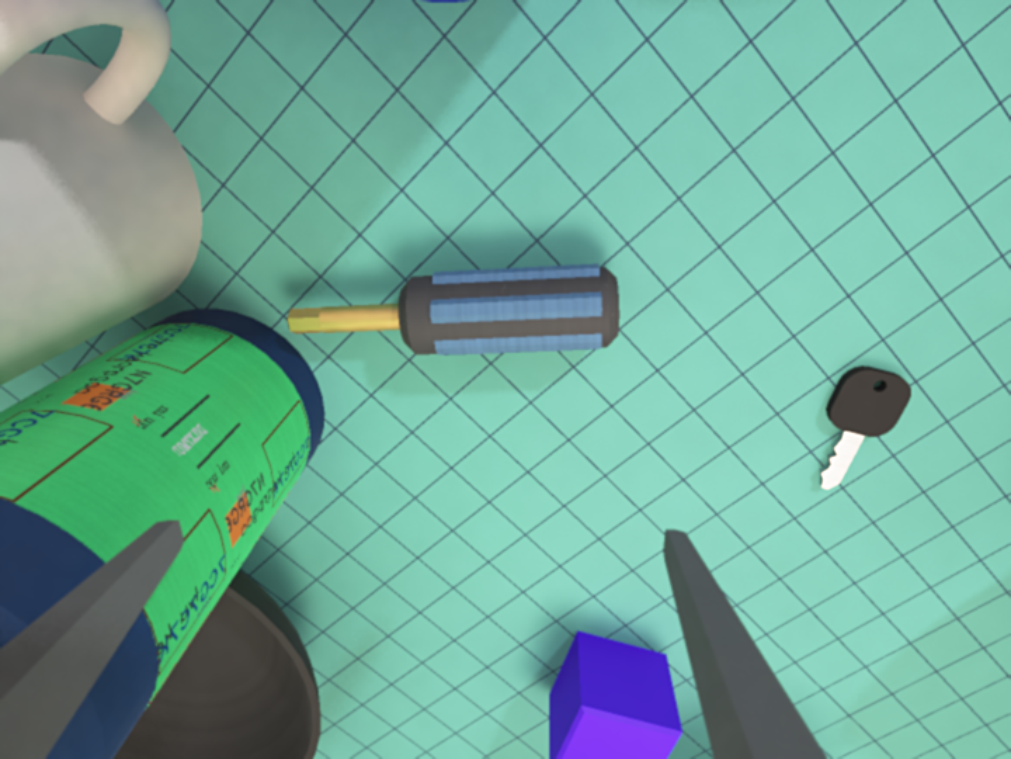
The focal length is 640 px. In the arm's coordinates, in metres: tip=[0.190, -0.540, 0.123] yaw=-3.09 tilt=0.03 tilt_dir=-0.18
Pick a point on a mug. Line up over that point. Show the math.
Mug: at (86, 180)
Spot straight below the gripper: (473, 354)
Error right in the image ≈ -0.083 m
Error up in the image ≈ 0.053 m
Image right, in the arm's axes = (cos(yaw), sin(yaw)) = (cos(-3.09), sin(-3.09)) = (-0.999, -0.052)
Image up, in the arm's axes = (-sin(yaw), cos(yaw)) = (0.052, -0.999)
Move = error right × image right + error up × image up = -0.083 × (-0.999, -0.052) + 0.053 × (0.052, -0.999) = (0.086, -0.049) m
Target = tip + move = (0.190, -0.540) + (0.086, -0.049) = (0.276, -0.589) m
Distance to move = √(0.086² + (-0.049)²) = 0.099 m
Lined up before moving (within 0.02 m)? 0.099 ≥ 0.02, so no
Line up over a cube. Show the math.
Cube: at (612, 703)
Spot straight below the gripper: (473, 354)
Error right in the image ≈ 0.047 m
Error up in the image ≈ -0.120 m
Image right, in the arm's axes = (cos(yaw), sin(yaw)) = (cos(-3.09), sin(-3.09)) = (-0.999, -0.052)
Image up, in the arm's axes = (-sin(yaw), cos(yaw)) = (0.052, -0.999)
Move = error right × image right + error up × image up = 0.047 × (-0.999, -0.052) + (-0.120) × (0.052, -0.999) = (-0.053, 0.117) m
Target = tip + move = (0.190, -0.540) + (-0.053, 0.117) = (0.137, -0.423) m
Distance to move = √((-0.053)² + 0.117²) = 0.128 m
Lined up before moving (within 0.02 m)? 0.128 ≥ 0.02, so no
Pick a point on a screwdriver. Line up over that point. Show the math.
Screwdriver: at (487, 311)
Spot straight below the gripper: (473, 354)
Error right in the image ≈ 0.005 m
Error up in the image ≈ 0.018 m
Image right, in the arm's axes = (cos(yaw), sin(yaw)) = (cos(-3.09), sin(-3.09)) = (-0.999, -0.052)
Image up, in the arm's axes = (-sin(yaw), cos(yaw)) = (0.052, -0.999)
Move = error right × image right + error up × image up = 0.005 × (-0.999, -0.052) + 0.018 × (0.052, -0.999) = (-0.004, -0.018) m
Target = tip + move = (0.190, -0.540) + (-0.004, -0.018) = (0.186, -0.558) m
Distance to move = √((-0.004)² + (-0.018)²) = 0.018 m
Lined up before moving (within 0.02 m)? 0.018 < 0.02, so yes
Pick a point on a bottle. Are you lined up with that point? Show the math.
Bottle: at (136, 461)
Spot straight below the gripper: (473, 354)
Error right in the image ≈ -0.064 m
Error up in the image ≈ 0.001 m
Image right, in the arm's axes = (cos(yaw), sin(yaw)) = (cos(-3.09), sin(-3.09)) = (-0.999, -0.052)
Image up, in the arm's axes = (-sin(yaw), cos(yaw)) = (0.052, -0.999)
Move = error right × image right + error up × image up = -0.064 × (-0.999, -0.052) + 0.001 × (0.052, -0.999) = (0.064, 0.002) m
Target = tip + move = (0.190, -0.540) + (0.064, 0.002) = (0.254, -0.538) m
Distance to move = √(0.064² + 0.002²) = 0.064 m
Lined up (within 0.02 m)? 0.064 ≥ 0.02, so no
